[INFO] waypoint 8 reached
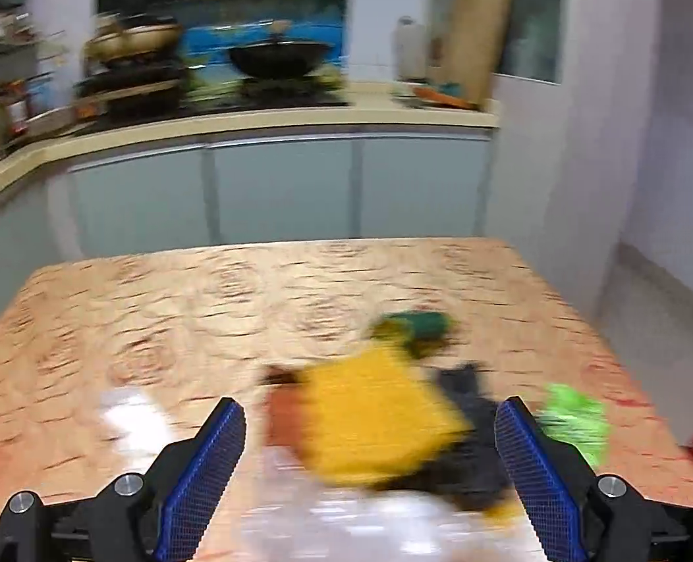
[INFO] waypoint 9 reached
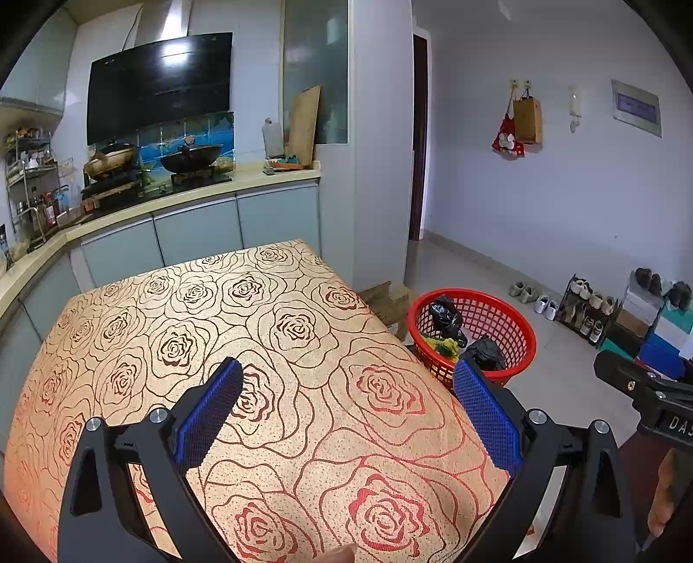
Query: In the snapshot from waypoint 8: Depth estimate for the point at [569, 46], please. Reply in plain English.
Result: About 673 mm.
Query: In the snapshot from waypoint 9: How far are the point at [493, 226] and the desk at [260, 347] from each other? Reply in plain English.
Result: It comes to 2104 mm.
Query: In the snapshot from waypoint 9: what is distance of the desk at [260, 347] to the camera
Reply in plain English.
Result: It's roughly 321 mm from the lens.
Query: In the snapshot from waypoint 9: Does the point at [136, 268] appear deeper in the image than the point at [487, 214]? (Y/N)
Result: N
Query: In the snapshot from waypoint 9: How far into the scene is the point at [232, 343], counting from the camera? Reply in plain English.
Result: 325 mm or so.
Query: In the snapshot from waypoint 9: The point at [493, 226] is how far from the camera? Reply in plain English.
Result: It's about 1878 mm away.
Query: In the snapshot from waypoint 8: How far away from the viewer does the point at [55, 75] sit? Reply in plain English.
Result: Estimated at 998 mm.
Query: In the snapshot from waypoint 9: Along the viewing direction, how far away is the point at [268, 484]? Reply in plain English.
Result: Close to 171 mm.
